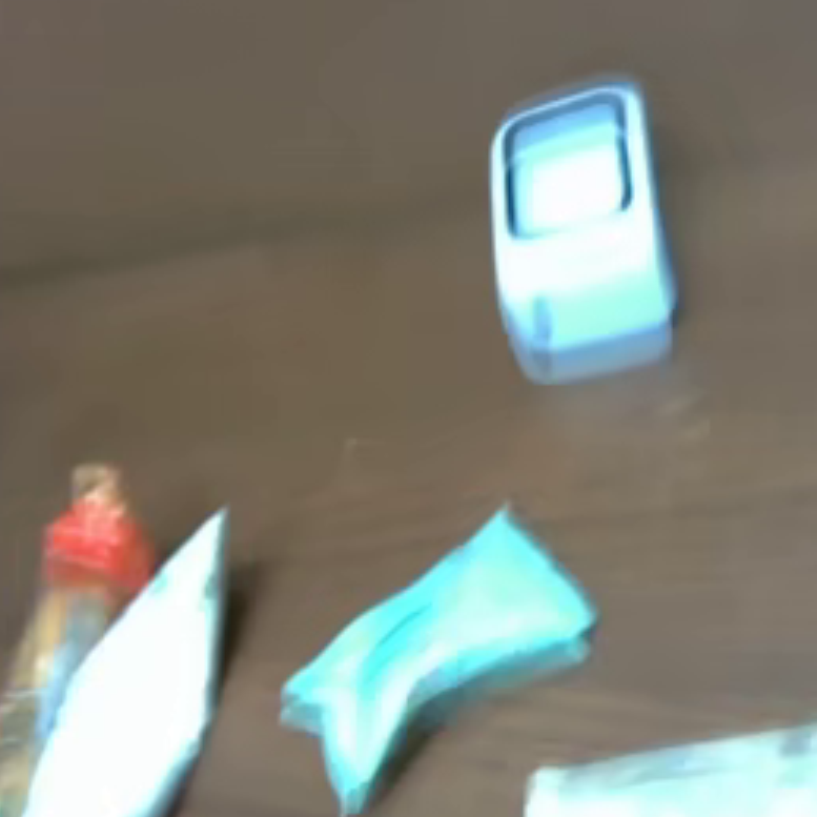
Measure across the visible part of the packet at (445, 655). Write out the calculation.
Actual span ≈ 13.4 cm
Edge pixels: (323, 748), (560, 570)
Span in the image = √((560 - 323)² + (748 - 570)²) = 296 px
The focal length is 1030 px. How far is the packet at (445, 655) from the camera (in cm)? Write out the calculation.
Distance from the camera = focal length · actual span / span in the image = 1030 · 13.4 / 296 = 46.6 cm
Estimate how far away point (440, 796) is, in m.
0.43
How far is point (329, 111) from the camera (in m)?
0.71
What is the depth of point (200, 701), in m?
0.51
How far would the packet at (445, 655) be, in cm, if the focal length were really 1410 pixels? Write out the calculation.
Distance from the camera = focal length · actual span / span in the image = 1410 · 13.4 / 296 = 63.8 cm
